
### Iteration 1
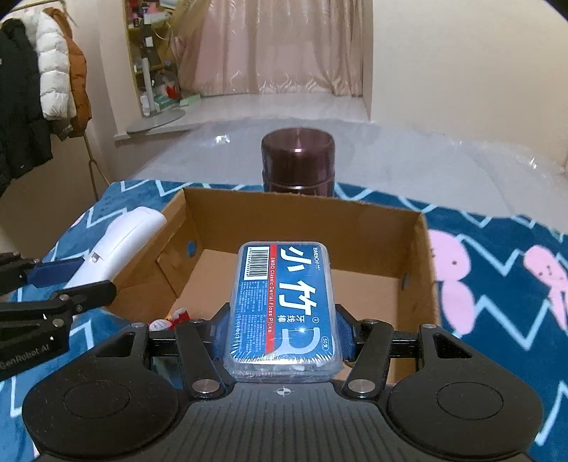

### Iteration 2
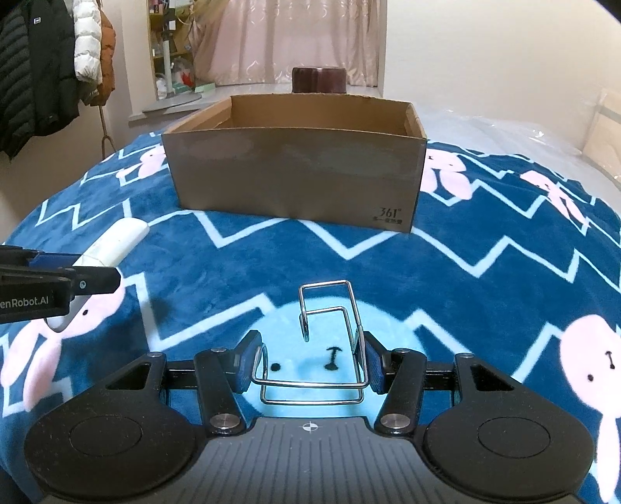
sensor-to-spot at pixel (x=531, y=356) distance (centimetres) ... 20.3
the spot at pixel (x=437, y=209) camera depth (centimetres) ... 39.1
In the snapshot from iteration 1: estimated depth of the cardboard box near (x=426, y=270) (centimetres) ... 23.8
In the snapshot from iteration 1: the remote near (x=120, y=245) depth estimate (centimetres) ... 17.4
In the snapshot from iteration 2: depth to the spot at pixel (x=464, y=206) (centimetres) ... 39.7
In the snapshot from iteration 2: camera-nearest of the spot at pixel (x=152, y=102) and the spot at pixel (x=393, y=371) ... spot at pixel (x=393, y=371)
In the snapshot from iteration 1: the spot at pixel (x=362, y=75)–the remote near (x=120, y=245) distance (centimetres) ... 174.6
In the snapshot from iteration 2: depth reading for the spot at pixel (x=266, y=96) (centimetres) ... 45.0
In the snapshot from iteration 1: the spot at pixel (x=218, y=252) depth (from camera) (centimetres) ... 44.1
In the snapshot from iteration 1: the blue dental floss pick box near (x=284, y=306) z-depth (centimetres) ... 11.6
